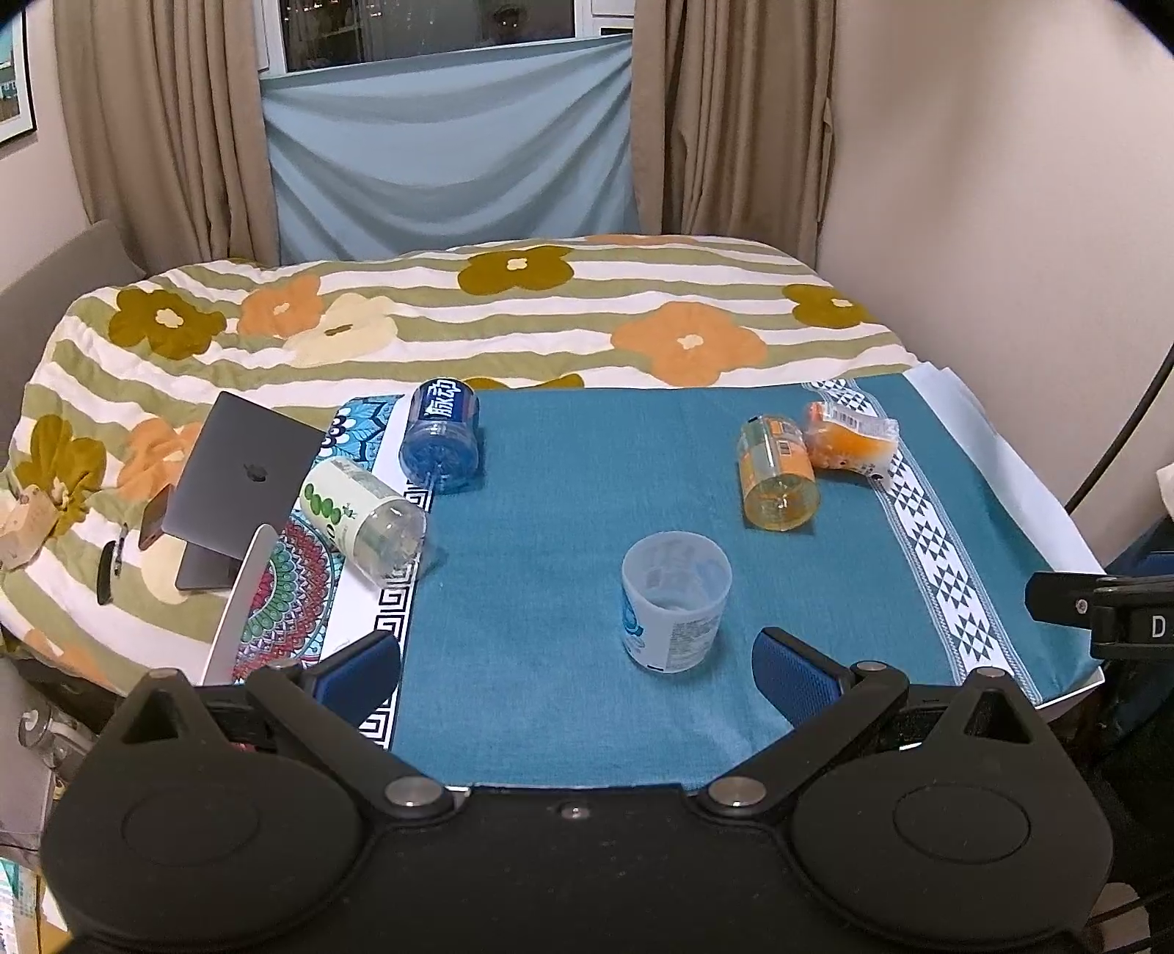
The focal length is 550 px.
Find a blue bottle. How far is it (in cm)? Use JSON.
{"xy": [438, 452], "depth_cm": 43.2}
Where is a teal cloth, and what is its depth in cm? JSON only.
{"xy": [519, 687], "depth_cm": 33.7}
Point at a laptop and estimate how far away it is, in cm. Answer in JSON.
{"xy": [250, 459], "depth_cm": 68.2}
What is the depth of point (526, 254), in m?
1.209
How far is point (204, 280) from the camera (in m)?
1.158
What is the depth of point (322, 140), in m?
1.229
